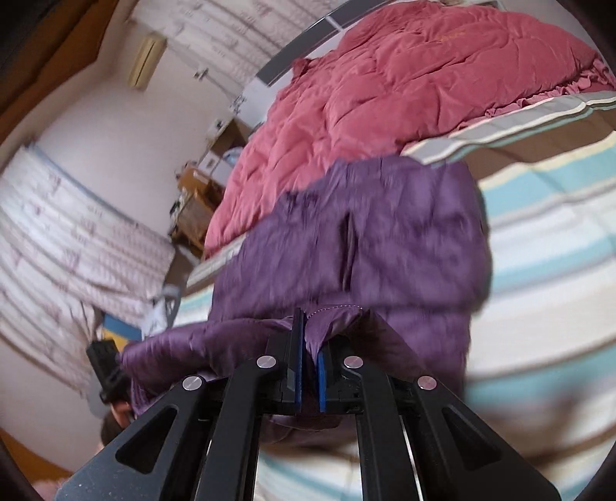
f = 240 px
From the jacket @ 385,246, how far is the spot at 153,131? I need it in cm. Approximately 296 centimeters.
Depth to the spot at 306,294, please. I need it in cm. Approximately 29 centimeters.
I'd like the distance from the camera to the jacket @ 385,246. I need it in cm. Approximately 26 centimeters.
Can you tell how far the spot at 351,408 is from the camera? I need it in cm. Approximately 6 centimeters.
